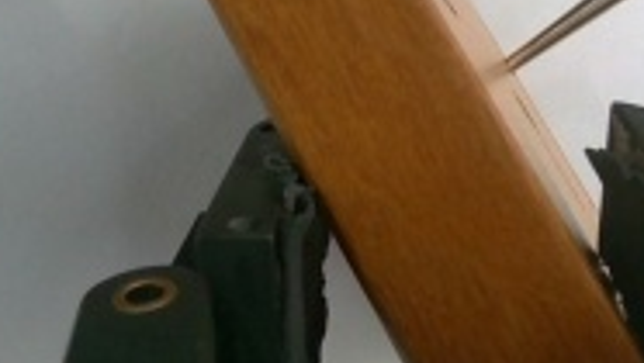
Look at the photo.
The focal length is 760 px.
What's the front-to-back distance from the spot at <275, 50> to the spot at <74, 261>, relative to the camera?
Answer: 3.8 inches
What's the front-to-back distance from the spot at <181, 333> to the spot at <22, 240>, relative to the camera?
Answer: 4.3 inches
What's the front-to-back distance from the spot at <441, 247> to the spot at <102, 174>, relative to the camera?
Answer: 4.3 inches
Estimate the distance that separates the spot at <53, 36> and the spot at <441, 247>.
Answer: 5.8 inches
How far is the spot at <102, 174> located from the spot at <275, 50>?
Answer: 4.6 inches
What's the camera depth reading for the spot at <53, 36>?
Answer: 7.6 inches
